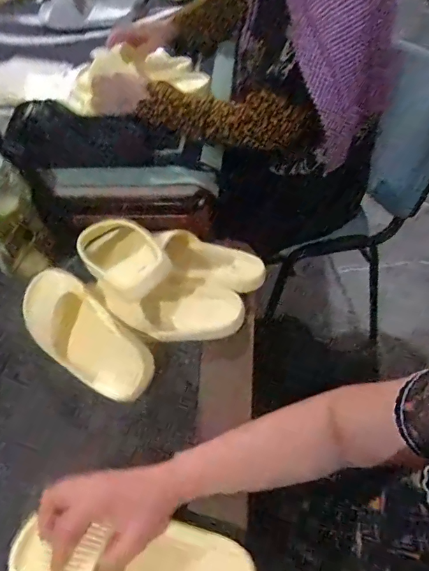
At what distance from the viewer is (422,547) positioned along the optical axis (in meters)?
0.276

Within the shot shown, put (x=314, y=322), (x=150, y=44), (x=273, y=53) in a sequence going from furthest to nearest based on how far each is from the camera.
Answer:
(x=314, y=322) > (x=150, y=44) > (x=273, y=53)

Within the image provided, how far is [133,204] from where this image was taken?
725 millimetres

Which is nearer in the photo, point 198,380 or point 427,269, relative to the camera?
point 198,380

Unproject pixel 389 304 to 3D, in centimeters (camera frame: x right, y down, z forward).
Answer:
(64.6, 7.1, 155.9)

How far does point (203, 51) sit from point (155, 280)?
27.93 inches

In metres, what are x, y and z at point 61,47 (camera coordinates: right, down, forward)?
(-0.413, -0.644, 1.144)

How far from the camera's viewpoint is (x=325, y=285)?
145.4 centimetres

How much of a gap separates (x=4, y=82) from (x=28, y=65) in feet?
0.247

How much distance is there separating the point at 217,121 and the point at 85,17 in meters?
0.706

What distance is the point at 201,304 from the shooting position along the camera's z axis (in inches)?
25.08

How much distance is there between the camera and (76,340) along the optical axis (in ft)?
1.835

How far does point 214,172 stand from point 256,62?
0.317 m

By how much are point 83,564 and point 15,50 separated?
1270 mm

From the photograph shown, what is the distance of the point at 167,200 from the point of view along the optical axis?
707 mm

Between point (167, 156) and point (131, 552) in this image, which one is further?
point (167, 156)

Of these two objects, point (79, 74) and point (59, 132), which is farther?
point (79, 74)

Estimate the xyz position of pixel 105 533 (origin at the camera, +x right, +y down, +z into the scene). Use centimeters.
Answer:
(-10.7, 24.4, 41.6)

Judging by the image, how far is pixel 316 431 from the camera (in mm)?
448

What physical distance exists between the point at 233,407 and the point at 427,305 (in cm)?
118.1

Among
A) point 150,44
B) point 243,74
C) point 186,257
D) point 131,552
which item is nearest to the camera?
point 131,552

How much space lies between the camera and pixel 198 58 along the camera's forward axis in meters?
1.050

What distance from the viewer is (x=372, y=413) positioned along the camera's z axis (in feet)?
1.417
